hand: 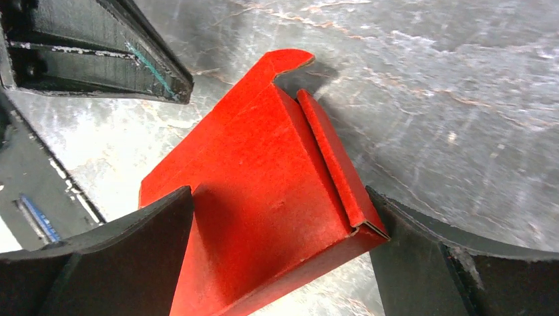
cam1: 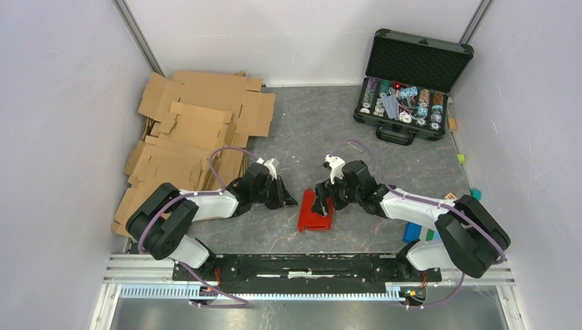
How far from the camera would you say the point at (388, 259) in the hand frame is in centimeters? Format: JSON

{"estimate_cm": 11.1}

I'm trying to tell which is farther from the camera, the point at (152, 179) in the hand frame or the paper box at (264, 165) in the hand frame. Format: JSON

{"estimate": "point at (152, 179) in the hand frame"}

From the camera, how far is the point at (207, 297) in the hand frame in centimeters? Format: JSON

{"estimate_cm": 12.8}

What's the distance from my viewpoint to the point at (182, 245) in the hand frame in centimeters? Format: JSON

{"estimate_cm": 13.0}

